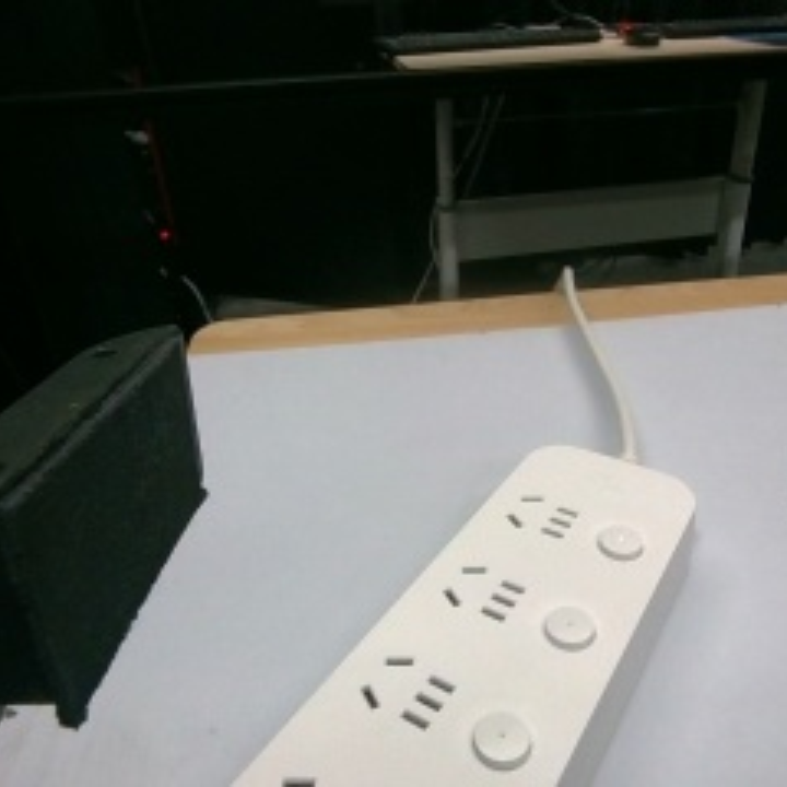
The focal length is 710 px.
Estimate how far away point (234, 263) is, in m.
2.153
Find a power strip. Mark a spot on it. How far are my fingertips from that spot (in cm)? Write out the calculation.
Where the fingertips would meet: at (513, 406), depth ≈ 11.2 cm
Power strip: at (493, 654), depth ≈ 20.3 cm
Forward = object depth − fingertip depth = 20.3 − 11.2 = 9.1 cm
Right of the fingertips ≈ 0.3 cm
Down from the fingertips ≈ 7.2 cm
Total distance = √(forward² + right² + down²) = √(9.1² + 0.3² + 7.2²) = 11.6 cm
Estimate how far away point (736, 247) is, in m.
1.939
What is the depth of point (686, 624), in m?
0.251
